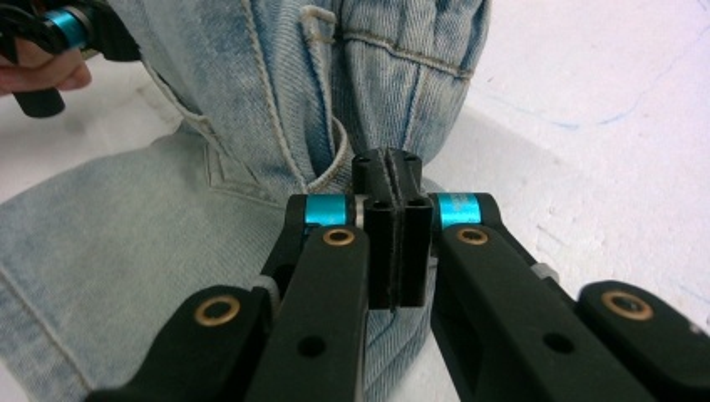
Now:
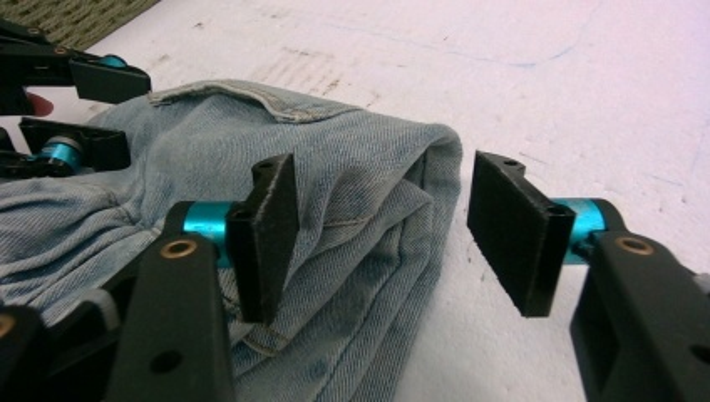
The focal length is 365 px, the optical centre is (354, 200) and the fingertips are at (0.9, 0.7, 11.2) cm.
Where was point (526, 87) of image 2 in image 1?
[563, 152]
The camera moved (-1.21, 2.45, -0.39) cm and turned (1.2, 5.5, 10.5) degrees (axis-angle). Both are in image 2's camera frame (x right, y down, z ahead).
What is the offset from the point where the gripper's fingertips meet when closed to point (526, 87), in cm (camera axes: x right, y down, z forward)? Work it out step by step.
Same point in image 1: (563, 152)
Lens distortion: small
Without the rotation = (563, 152) rotated by (-1.2, -5.5, -10.5) degrees = (508, 129)
Shift in y = 129 - 87 = 42 px
Pixels from centre = 129 - 200 = -71 px
Depth = (focal length · move down - pixels from centre · move ahead) / shift = (365 · 2.45 - (-71) · (-0.39)) / 42 = (894.25 - 27.69) / 42 = 866.56 / 42 = 20.6 cm
Right of the camera = (x - centre x) · depth / focal length = (526 - 354) · 20.6 / 365 = 9.7 cm
Down from the camera = (y - centre y) · depth / focal length = (87 - 200) · 20.6 / 365 = -6.4 cm
Offset = (right, down, depth) - fingertips = (9.7, -6.4, 20.6) - (0.9, 0.7, 11.2) = (8.8, -7.1, 9.4) cm
Is that point where the fingertips would close? no
